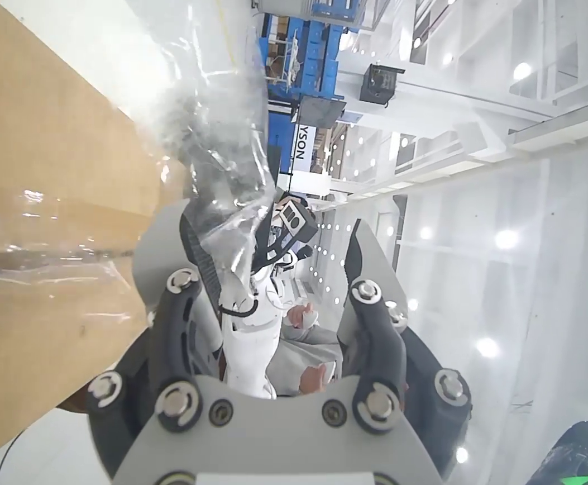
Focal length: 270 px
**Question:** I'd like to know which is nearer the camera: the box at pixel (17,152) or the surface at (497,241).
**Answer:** the box at pixel (17,152)

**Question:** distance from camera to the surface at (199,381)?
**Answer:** 2.6 inches

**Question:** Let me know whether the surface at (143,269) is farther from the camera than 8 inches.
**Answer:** no

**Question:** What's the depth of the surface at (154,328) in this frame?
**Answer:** 3.0 inches

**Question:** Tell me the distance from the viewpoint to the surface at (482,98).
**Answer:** 165.7 inches

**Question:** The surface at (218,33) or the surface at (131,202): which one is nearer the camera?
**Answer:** the surface at (131,202)

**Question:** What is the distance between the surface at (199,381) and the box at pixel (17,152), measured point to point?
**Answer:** 6.0 inches

